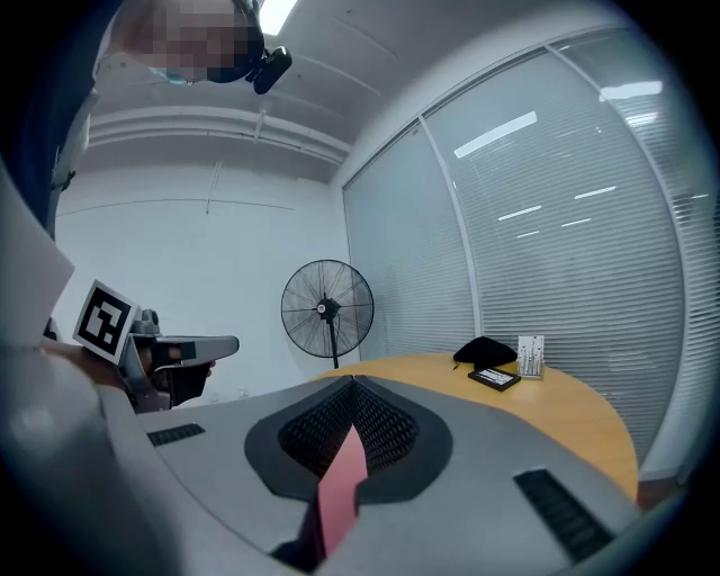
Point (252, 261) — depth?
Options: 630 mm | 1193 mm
1193 mm
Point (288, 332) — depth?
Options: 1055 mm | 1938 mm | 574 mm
1055 mm
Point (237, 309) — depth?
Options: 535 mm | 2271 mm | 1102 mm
1102 mm
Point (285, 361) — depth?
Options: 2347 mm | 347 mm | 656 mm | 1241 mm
1241 mm
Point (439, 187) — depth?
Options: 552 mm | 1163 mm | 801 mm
801 mm
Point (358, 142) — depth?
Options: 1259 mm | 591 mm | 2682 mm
1259 mm
